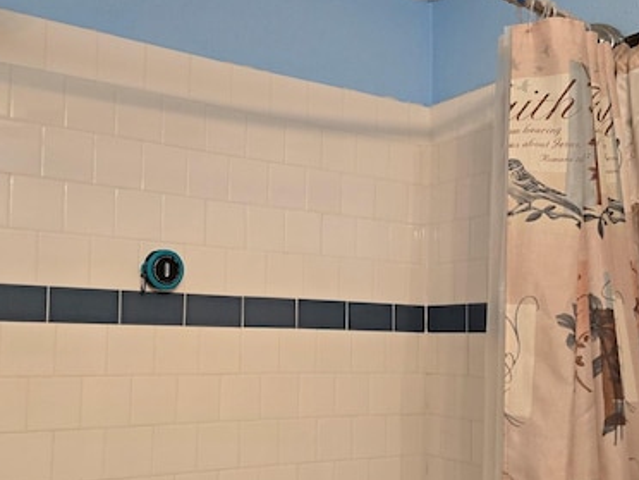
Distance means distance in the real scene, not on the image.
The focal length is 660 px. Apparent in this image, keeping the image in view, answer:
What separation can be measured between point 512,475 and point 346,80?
1153mm

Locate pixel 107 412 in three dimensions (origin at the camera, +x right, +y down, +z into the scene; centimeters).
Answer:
(-46, 37, 139)

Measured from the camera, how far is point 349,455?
1.74m

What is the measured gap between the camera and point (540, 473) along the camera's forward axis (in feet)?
3.75

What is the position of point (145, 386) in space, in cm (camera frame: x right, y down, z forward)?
(-39, 33, 144)

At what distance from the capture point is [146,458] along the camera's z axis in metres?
1.42

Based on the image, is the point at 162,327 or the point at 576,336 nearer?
the point at 576,336

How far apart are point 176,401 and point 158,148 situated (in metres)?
0.58

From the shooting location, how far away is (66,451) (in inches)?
52.1

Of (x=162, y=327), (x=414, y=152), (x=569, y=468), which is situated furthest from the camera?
(x=414, y=152)

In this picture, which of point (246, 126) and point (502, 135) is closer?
point (502, 135)

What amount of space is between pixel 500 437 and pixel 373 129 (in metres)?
0.99

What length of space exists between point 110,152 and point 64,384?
1.70 feet

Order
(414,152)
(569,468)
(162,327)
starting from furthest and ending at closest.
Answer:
(414,152) > (162,327) > (569,468)

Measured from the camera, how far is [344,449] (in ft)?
5.70

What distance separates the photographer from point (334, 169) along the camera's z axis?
1816 millimetres

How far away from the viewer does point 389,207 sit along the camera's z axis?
6.28 feet

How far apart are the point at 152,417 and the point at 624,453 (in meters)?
0.94

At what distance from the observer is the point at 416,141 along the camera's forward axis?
201cm

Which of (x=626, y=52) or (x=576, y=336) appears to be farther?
(x=626, y=52)

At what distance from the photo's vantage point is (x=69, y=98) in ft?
4.66

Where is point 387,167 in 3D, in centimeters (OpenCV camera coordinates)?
(19, -20, 193)

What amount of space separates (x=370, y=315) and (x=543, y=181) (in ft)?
2.33
